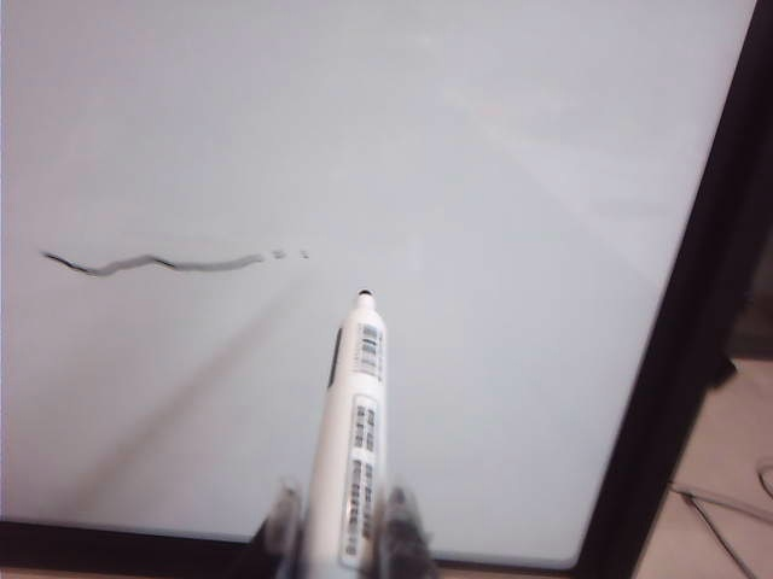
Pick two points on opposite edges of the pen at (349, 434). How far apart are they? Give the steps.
True size ≈ 1.3 cm
Endpoints: (320, 430), (385, 440)
Size in the image = sqrt((385 - 320)^2 + (440 - 430)^2) = 66 px
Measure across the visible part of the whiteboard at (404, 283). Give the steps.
True size ≈ 37.1 cm
Endpoints: (9, 283), (666, 283)
Size in the image = 666 - 9 = 657 px
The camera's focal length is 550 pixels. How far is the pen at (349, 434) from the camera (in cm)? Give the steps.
Distance = focal length * true size / size in the image = 550 * 1.3 / 66 = 10.8 cm
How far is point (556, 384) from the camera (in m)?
0.333
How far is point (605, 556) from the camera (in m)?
0.380
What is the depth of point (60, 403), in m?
0.347
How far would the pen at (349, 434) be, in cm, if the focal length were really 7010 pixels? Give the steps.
Distance = focal length * true size / size in the image = 7010 * 1.3 / 66 = 138.1 cm
